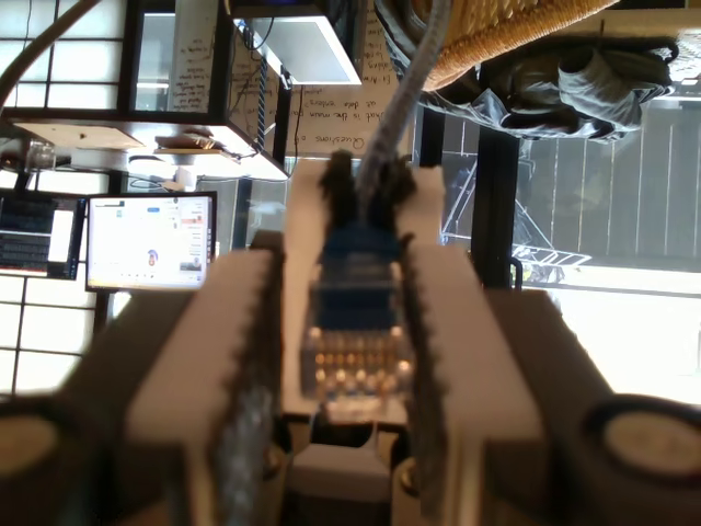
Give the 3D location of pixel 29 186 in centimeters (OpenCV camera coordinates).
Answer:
(-110.3, -27.9, 232.8)

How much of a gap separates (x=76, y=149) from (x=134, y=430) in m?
2.134

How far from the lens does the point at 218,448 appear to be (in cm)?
7.1

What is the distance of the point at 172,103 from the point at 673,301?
2425mm

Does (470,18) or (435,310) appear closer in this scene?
(435,310)

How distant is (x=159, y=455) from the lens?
69 millimetres

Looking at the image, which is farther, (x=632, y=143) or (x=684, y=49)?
(x=632, y=143)

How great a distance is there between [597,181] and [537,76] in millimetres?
1709

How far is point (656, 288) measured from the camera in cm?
330.4

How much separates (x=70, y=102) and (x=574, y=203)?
2.386 m

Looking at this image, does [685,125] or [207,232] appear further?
[685,125]

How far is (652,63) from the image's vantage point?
5.904 feet

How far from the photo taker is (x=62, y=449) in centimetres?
6.9

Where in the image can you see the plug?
(356, 341)

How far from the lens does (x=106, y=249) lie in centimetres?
216.4

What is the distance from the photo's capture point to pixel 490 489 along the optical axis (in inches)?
2.66

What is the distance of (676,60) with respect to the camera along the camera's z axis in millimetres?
1877

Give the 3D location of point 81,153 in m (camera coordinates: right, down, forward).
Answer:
(-0.817, -0.348, 2.061)
